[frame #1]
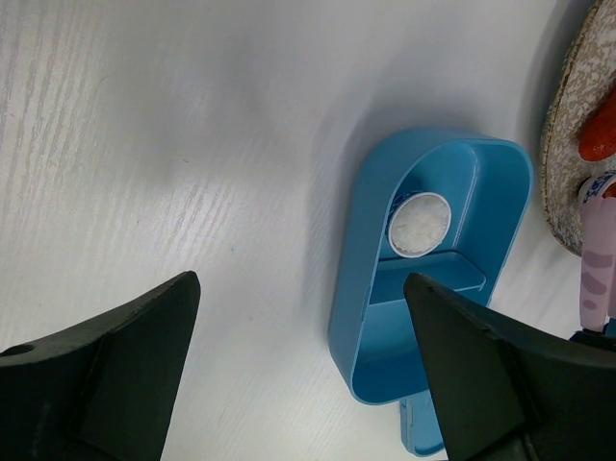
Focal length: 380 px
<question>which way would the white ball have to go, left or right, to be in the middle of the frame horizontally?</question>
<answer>left</answer>
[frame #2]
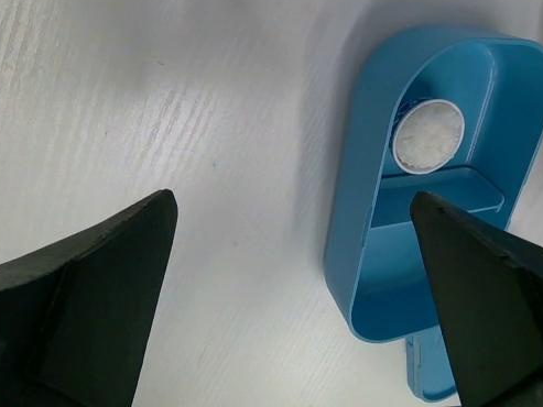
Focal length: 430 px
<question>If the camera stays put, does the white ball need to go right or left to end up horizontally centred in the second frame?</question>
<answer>left</answer>
